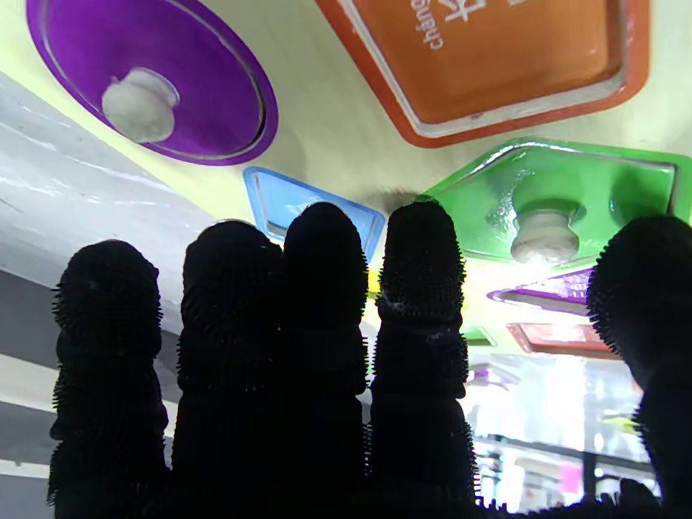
Of the two, the surface at 196,68 and the surface at 394,250, which one is farther back? Answer in JSON.
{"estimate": "surface at 394,250"}
Which one's further back, the surface at 565,353 or the surface at 415,104? Answer in JSON.
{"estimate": "surface at 565,353"}
need distance the surface at 211,318 to the surface at 560,162
In cm, please. Answer in JSON.
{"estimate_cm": 7.9}
